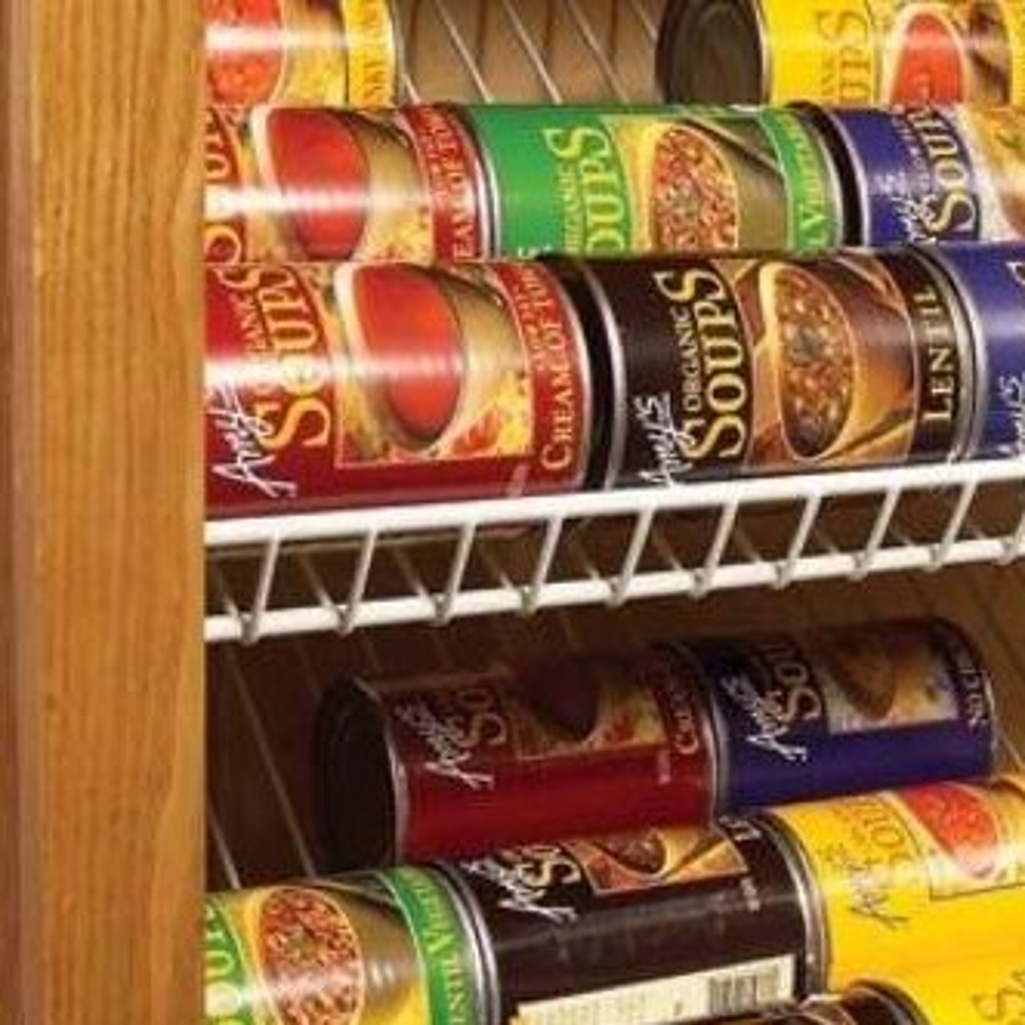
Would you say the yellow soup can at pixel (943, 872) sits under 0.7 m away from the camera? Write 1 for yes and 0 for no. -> 0
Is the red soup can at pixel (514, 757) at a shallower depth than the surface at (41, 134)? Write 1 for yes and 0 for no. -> 0
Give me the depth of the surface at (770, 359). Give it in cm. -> Close to 115.7 cm.
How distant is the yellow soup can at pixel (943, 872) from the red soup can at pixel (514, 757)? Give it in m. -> roughly 0.135 m
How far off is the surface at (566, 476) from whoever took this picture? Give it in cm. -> Its depth is about 113.2 cm.
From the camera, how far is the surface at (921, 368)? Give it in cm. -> That's 118.0 cm.
